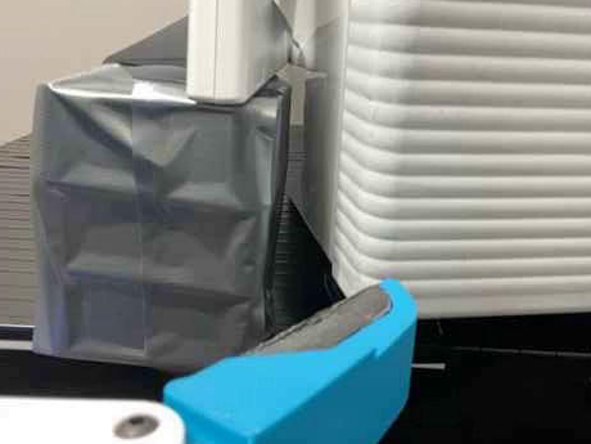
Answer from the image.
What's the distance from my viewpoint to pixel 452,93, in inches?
6.8
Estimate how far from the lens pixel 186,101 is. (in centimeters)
19.3
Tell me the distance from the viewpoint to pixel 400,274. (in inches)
7.5
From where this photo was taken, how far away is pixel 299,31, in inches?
11.1
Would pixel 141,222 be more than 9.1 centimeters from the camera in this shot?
Yes.
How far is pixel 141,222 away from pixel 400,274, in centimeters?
9.7
